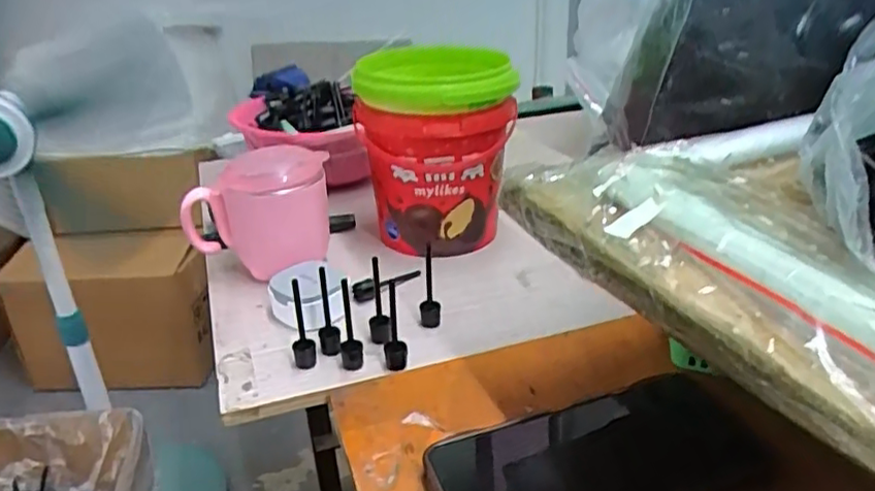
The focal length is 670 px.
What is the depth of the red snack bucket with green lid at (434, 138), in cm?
58.6
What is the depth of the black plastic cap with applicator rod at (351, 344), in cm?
42.8
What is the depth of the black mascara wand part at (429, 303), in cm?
46.8
